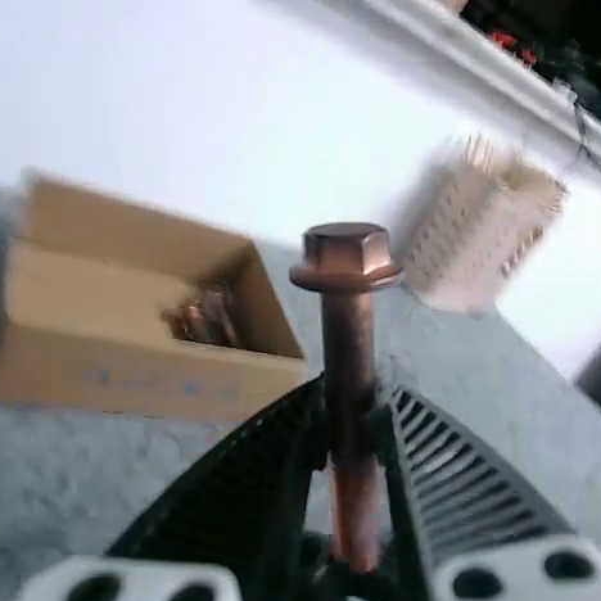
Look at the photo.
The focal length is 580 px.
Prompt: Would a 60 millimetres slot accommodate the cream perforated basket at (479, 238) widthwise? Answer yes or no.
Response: No

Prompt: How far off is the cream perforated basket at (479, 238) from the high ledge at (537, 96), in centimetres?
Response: 14.0 centimetres

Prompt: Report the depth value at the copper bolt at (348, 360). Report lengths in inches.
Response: 4.6 inches

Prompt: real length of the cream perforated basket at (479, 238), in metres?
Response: 0.178 metres

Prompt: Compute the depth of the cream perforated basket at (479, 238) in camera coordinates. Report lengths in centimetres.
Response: 57.1 centimetres

